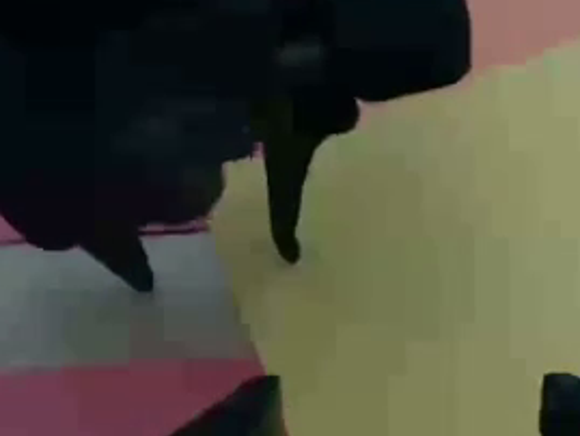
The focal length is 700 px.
Looking at this photo, is pixel (563, 402) or pixel (242, 188) farther from where the picture was taken? Tell me briefly.
Probably pixel (242, 188).
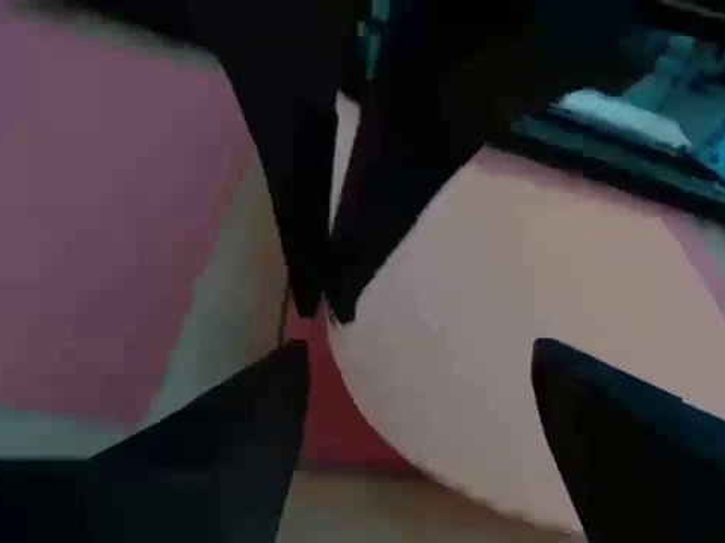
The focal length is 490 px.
Looking at this photo, is pixel (334, 308) or pixel (234, 504) farther from where the picture was taken? Tell me briefly.
Probably pixel (334, 308).
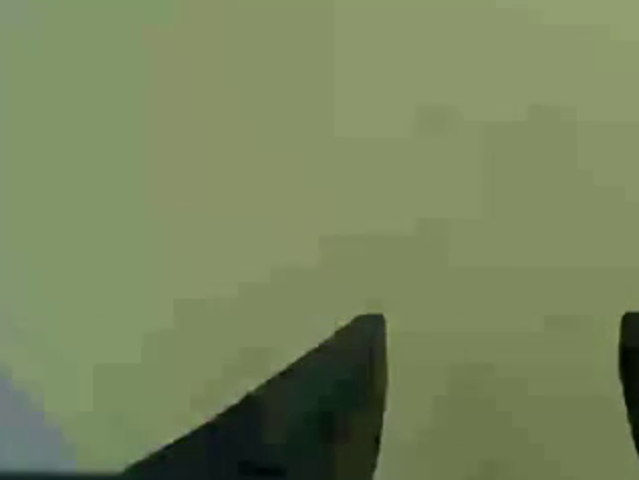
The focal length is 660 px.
Looking at this photo, is pixel (551, 462) or pixel (637, 366) farther from where the picture was taken? Tell me briefly.
Probably pixel (551, 462).
